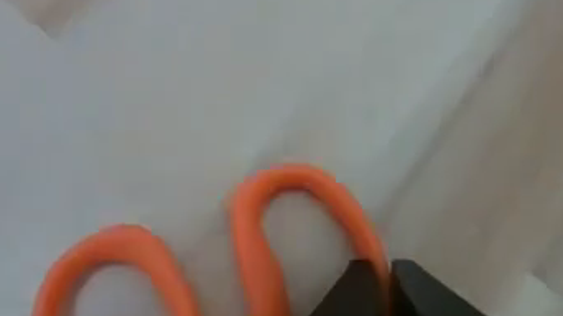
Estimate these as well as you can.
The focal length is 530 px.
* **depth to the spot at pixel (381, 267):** 92 mm
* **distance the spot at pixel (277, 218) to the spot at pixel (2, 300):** 45 mm
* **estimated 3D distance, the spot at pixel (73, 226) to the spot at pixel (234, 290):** 28 mm
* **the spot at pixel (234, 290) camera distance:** 90 mm
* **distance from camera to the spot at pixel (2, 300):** 86 mm
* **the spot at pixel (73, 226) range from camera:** 89 mm
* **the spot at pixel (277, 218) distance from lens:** 94 mm
